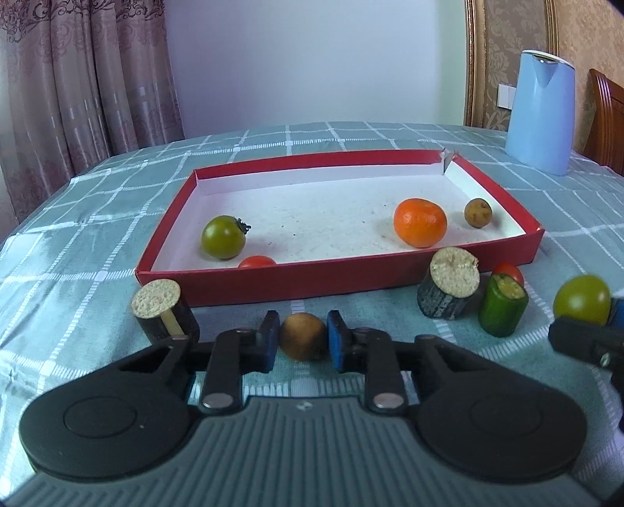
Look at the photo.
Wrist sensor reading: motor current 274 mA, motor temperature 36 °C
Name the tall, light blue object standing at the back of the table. Jug
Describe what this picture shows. A robot gripper closes around a small round brown item on a cloth-covered table, in front of a shallow red-edged tray with fruit and vegetables in and around it.
depth of the brown longan seen at (x=477, y=212) 23.1 centimetres
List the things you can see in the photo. Box lid, tomatoes, small round brown fruits, orange fruit, cut vegetable pieces, blue jug, tablecloth, curtain, chair, grippers
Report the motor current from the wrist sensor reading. 274 mA
